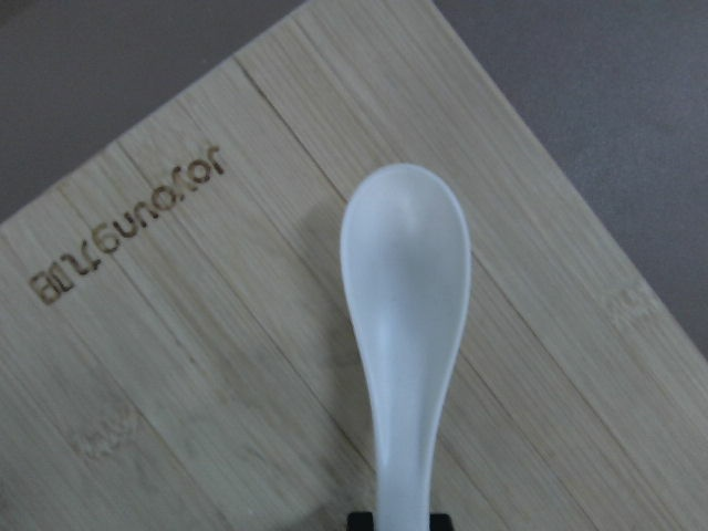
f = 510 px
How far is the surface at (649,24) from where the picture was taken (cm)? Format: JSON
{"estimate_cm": 18.7}
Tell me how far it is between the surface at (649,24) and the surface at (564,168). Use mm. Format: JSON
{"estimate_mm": 64}
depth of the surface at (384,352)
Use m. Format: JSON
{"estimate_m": 0.147}
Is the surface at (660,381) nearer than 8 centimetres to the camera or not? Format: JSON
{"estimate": false}
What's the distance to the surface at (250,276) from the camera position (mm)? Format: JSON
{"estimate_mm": 159}
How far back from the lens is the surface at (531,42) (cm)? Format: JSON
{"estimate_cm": 18.4}
